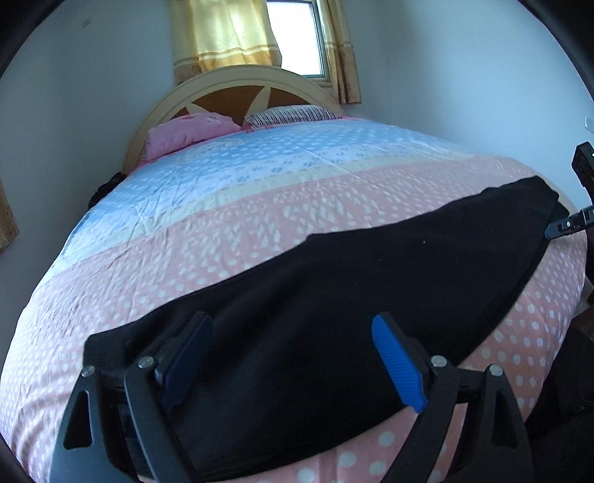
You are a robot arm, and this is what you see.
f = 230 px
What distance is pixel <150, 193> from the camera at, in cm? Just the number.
53.7
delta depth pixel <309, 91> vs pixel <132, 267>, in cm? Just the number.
129.8
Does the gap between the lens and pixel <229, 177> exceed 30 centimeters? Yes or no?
Yes
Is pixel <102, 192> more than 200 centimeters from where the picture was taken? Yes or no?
No
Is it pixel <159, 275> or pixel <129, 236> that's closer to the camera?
pixel <159, 275>
